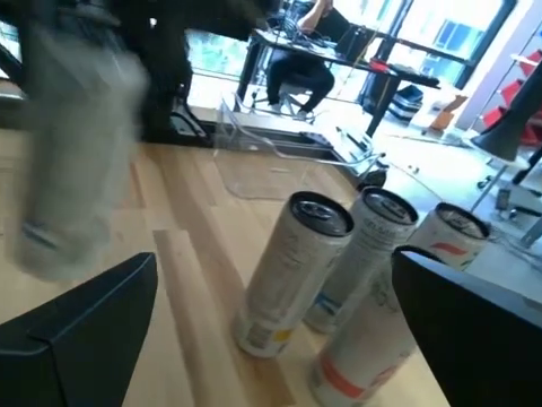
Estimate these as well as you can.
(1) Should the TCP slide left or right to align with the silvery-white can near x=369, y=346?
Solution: The silvery-white can near x=369, y=346? right.
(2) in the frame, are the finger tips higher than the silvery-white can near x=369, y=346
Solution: Yes.
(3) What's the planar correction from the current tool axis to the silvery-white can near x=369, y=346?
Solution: You'd move 3.3 in to the right and 5.5 in down.
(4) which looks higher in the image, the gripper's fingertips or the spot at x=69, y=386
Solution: In the image, the gripper's fingertips appear higher than the spot at x=69, y=386.
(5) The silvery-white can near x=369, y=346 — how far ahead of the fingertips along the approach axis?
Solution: Approximately 4.8 in.
